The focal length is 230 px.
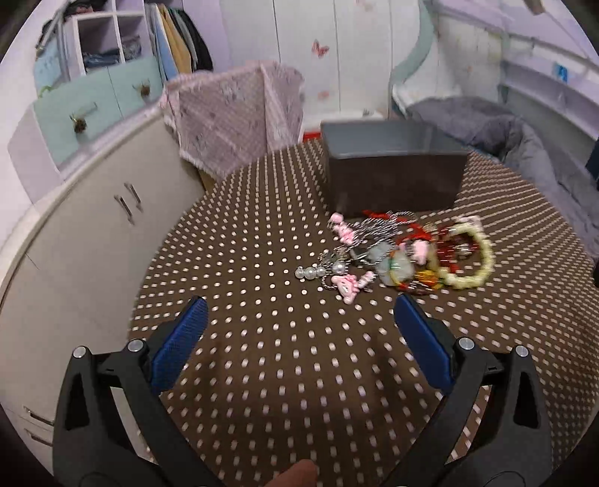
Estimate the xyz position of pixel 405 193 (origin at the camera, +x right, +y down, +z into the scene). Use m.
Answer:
(0.100, -0.036, 0.202)

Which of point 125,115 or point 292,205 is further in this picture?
point 125,115

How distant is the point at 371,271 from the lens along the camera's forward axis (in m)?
0.170

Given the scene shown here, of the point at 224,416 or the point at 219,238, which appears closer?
the point at 224,416

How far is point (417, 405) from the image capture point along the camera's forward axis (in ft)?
0.313

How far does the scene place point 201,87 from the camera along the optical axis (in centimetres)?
77.0

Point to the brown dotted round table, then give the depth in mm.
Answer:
[299,374], 124 mm

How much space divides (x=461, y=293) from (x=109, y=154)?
0.850 m

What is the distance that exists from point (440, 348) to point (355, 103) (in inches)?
69.47

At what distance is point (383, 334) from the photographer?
136 mm

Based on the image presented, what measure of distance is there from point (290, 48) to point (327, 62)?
27.3 cm

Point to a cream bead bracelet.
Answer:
[471,258]

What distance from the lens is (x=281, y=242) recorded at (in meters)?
0.210

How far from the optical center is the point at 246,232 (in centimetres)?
22.7

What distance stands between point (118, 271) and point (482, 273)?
0.805m

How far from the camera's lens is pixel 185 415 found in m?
0.102

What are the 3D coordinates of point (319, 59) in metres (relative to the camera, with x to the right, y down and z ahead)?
(0.129, -1.178, 1.255)

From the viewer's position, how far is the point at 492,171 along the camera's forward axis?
264 millimetres

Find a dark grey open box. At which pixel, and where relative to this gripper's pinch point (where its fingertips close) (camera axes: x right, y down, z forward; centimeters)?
(393, 165), offset (8.0, -9.2, 5.1)

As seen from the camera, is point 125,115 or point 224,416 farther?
point 125,115
